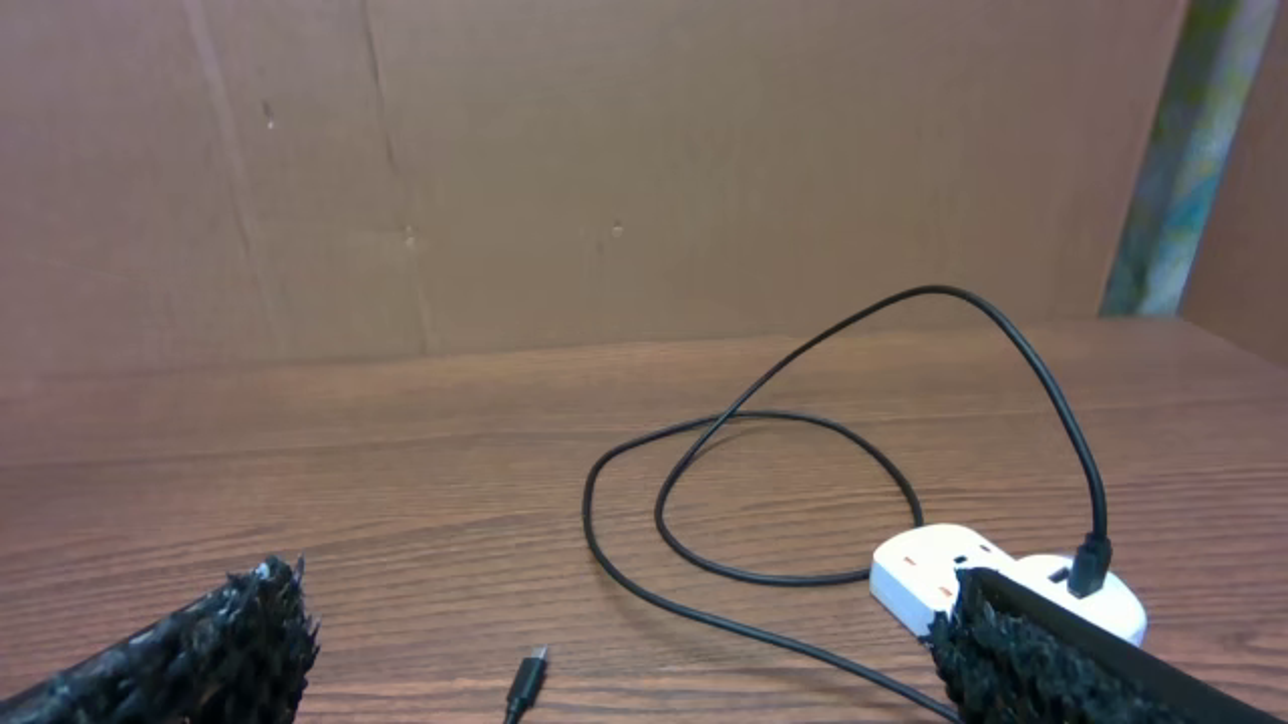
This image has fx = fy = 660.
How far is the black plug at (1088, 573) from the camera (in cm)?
26.8
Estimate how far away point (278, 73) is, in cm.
54.9
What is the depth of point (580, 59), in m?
0.55
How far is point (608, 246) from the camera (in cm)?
61.5
